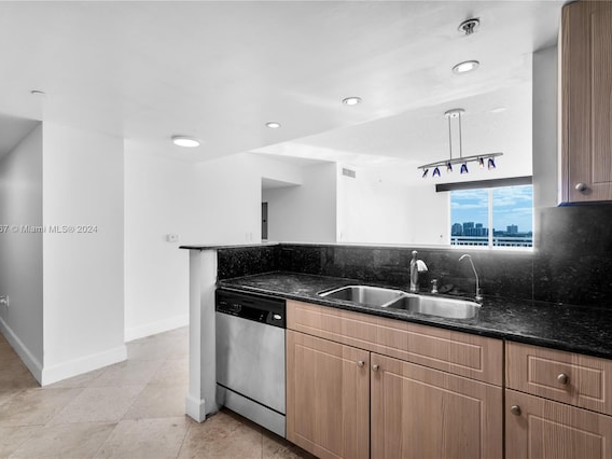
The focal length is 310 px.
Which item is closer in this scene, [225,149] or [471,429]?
[471,429]

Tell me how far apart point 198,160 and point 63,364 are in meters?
2.59

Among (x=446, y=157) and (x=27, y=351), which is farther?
(x=446, y=157)

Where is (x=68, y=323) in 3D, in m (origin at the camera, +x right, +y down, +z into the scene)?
(-2.12, 0.84, 2.73)

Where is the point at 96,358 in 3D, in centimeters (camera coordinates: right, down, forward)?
(-197, 121, 287)

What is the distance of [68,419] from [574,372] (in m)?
2.90

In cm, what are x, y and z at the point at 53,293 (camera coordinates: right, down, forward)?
(-219, 55, 264)

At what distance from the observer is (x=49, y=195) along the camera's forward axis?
2.63m

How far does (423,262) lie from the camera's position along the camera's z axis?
195cm

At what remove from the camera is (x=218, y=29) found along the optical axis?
1412mm

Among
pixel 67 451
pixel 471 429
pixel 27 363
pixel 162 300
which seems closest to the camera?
pixel 471 429

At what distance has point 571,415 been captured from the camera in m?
1.04

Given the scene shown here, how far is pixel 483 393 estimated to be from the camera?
3.91 ft

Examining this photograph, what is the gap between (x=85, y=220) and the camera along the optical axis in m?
2.86

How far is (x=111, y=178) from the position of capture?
3024 mm

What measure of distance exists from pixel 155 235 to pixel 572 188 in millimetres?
3963

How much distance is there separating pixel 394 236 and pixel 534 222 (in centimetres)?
612

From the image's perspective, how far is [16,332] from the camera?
3308 millimetres

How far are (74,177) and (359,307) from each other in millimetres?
2825

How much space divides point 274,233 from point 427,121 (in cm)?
365

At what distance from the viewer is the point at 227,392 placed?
6.98ft

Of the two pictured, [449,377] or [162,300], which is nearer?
[449,377]

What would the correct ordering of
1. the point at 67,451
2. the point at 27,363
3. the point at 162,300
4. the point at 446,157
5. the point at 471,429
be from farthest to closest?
1. the point at 446,157
2. the point at 162,300
3. the point at 27,363
4. the point at 67,451
5. the point at 471,429
